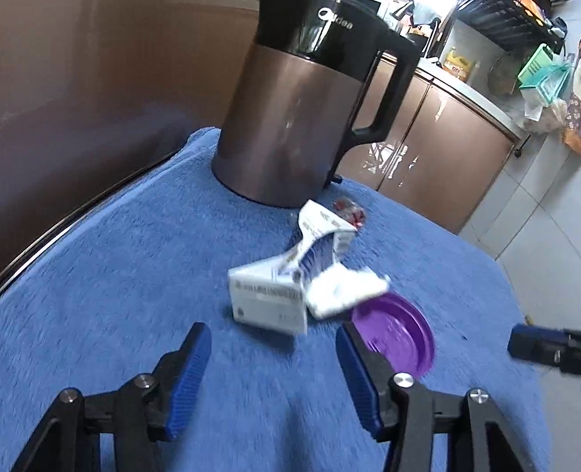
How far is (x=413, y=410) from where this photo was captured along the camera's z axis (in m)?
0.059

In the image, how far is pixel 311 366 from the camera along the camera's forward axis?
171 millimetres

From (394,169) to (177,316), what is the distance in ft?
3.643

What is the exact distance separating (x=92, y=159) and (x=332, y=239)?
0.901 feet

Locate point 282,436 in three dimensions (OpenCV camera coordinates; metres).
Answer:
(-0.003, 0.116, 0.128)

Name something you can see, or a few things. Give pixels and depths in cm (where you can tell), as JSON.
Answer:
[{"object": "crumpled white tissue", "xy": [341, 292], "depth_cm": 20.3}, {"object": "blue towel-covered counter", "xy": [109, 268], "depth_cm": 17.2}, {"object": "flat purple plastic cup lid", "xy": [395, 341], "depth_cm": 20.4}, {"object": "brown electric kettle", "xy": [295, 103], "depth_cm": 24.7}, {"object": "red wrapper", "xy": [349, 213]}, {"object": "crushed white-and-blue paper carton", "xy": [277, 299], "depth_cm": 16.0}]

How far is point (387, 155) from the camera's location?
106.4 cm

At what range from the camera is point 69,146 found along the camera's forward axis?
0.653ft

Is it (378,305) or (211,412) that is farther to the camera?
(378,305)

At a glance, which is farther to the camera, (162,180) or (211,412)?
(162,180)

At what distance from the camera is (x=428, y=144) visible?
38.29 inches

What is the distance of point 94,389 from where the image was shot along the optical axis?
0.107m

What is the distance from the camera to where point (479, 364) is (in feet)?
0.701

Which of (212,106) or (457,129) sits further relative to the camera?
(457,129)

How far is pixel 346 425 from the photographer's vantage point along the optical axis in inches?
5.64

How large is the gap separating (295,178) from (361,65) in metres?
0.151

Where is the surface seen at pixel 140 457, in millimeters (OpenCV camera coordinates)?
(-34, 50, 40)

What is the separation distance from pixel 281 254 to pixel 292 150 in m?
0.112
